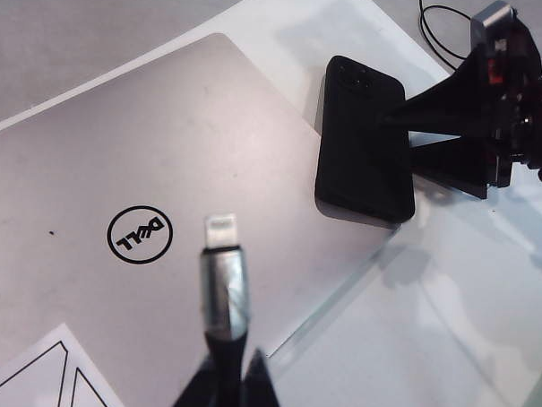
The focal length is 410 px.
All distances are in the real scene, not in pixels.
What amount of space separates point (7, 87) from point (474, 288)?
117.0cm

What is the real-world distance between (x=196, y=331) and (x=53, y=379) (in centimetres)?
8.0

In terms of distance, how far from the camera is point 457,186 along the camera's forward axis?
0.346 m

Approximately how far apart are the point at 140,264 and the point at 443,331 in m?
0.228

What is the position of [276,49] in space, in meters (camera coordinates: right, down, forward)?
(0.005, -0.147, 0.391)

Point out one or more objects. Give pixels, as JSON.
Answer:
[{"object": "silvery plug", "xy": [222, 233]}]

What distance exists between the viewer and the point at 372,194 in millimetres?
312

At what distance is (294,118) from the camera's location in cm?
33.7

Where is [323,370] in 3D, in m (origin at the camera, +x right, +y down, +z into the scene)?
(0.036, 0.113, 0.277)

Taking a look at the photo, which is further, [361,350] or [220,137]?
[220,137]

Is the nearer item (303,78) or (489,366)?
(489,366)

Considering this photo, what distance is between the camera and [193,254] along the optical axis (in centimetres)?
27.0

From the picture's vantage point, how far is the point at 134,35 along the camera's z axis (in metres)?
1.220

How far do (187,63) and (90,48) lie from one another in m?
0.995

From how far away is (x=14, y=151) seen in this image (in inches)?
10.56

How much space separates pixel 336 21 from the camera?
1.404 ft

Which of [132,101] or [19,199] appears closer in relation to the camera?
[19,199]

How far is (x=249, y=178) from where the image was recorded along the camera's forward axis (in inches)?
11.94
